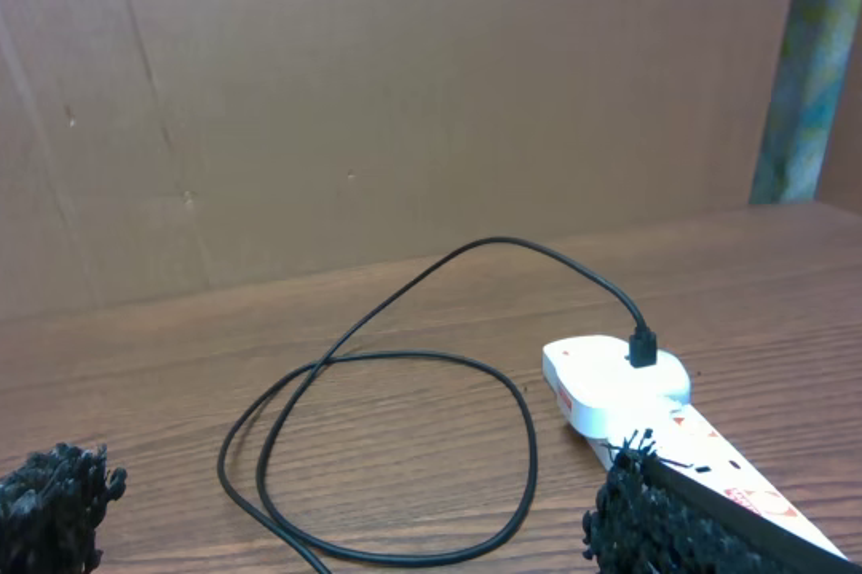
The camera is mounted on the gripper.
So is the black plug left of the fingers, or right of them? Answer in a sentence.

To center on the black plug, the arm must translate right.

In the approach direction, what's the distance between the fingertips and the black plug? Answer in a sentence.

Along the gripper's pointing direction, the black plug lies ahead of the fingertips by 19 centimetres.

